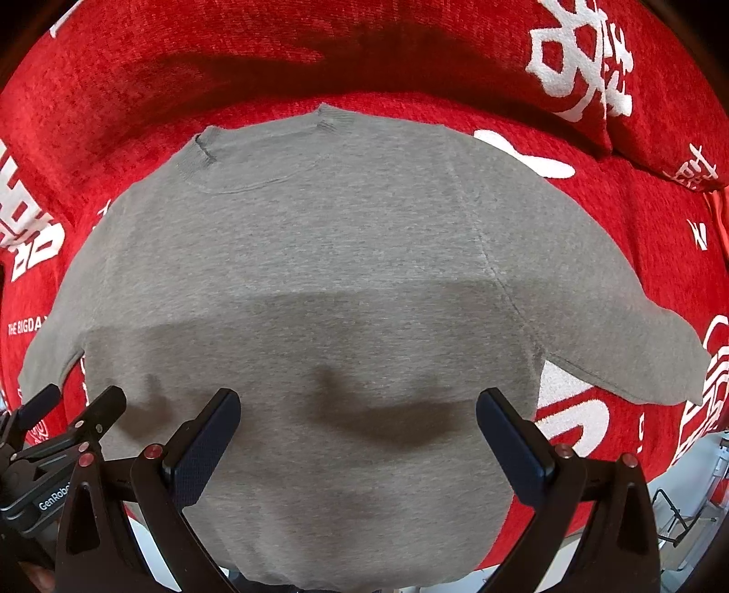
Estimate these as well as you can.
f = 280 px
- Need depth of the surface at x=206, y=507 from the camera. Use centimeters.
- 17.2 centimeters.
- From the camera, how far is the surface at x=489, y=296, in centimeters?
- 17.8 centimeters.
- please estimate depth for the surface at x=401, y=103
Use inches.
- 8.5 inches.
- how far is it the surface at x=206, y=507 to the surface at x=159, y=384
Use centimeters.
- 11.5 centimeters.
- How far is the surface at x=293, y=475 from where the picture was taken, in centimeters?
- 17.4 centimeters.
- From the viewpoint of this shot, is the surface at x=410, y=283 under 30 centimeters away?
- Yes.
